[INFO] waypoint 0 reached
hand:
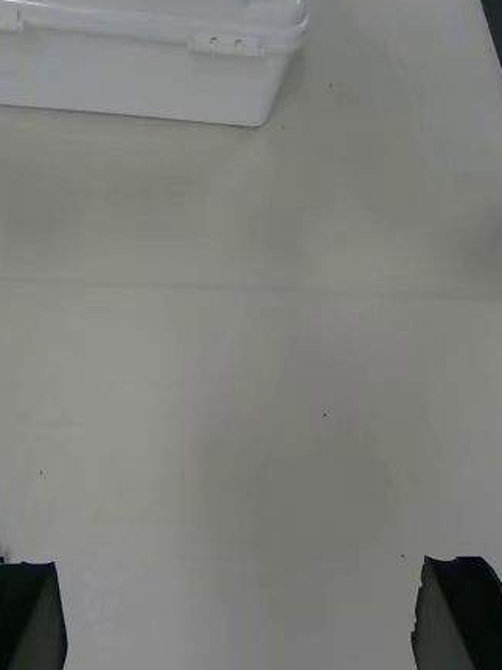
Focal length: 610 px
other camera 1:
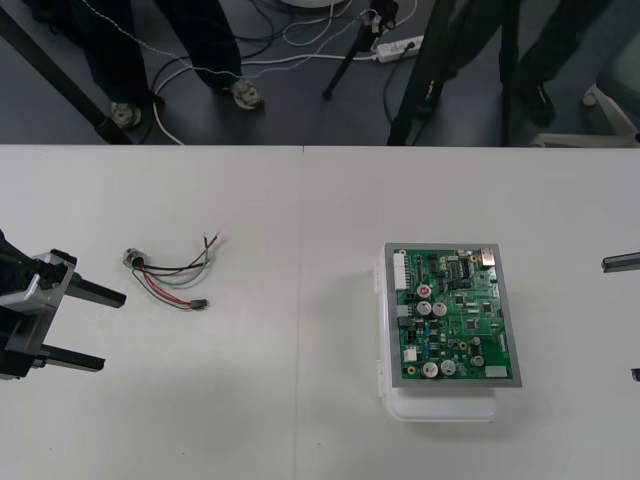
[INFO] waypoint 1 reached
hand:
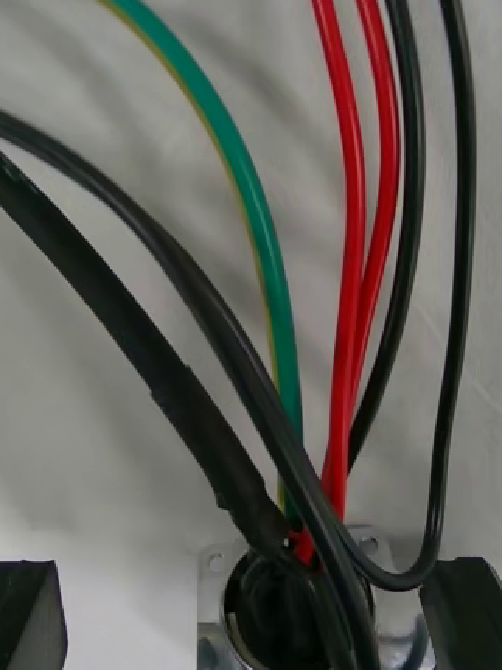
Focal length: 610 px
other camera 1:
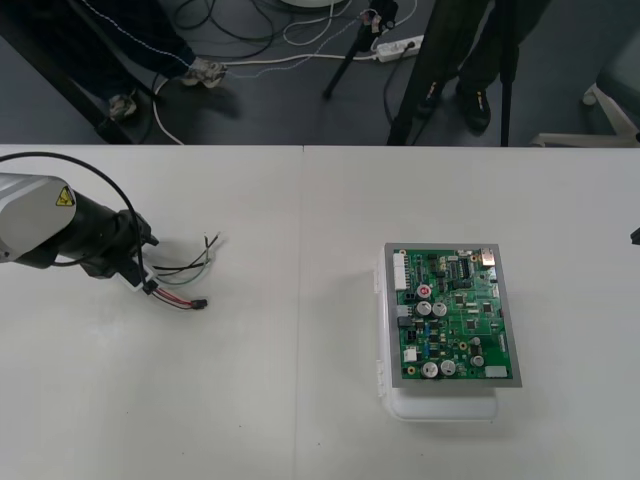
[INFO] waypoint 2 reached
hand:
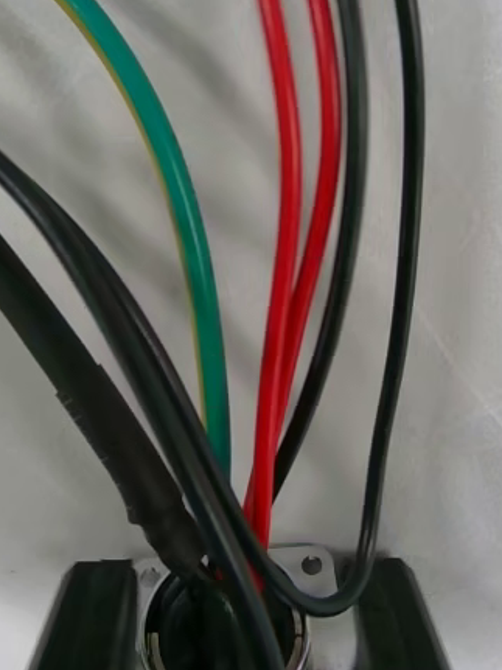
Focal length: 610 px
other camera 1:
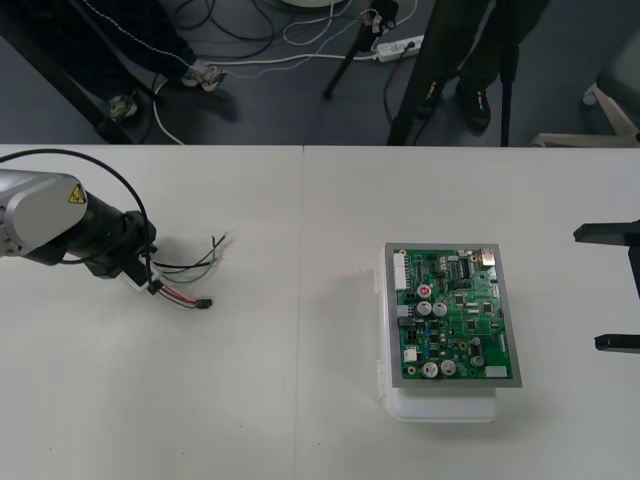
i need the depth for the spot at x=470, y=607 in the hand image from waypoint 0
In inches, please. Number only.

4.1

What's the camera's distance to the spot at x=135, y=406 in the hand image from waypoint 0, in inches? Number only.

14.1

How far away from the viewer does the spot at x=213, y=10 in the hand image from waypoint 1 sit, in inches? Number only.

2.8

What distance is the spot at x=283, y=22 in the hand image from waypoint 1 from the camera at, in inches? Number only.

2.8

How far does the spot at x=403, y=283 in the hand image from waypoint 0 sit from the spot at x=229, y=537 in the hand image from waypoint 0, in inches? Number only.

8.3

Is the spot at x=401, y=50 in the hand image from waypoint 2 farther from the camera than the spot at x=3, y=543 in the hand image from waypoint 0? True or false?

false

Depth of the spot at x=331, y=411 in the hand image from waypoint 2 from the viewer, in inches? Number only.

3.2

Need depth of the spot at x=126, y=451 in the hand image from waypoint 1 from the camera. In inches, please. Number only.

3.7

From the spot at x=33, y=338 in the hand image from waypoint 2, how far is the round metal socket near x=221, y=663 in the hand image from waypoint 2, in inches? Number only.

2.1

